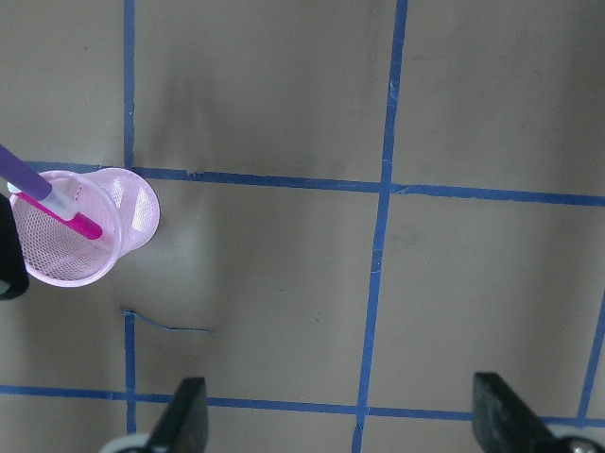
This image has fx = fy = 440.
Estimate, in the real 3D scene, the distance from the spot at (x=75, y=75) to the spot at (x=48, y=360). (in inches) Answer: 11.5in
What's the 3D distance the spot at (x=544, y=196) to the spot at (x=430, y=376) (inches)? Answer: 8.4in
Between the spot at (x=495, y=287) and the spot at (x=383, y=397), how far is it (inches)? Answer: 6.5in
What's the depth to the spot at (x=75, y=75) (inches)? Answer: 15.9in
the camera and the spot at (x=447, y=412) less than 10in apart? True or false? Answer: False
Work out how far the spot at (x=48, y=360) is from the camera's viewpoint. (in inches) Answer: 18.1in
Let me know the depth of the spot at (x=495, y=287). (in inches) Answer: 17.4in
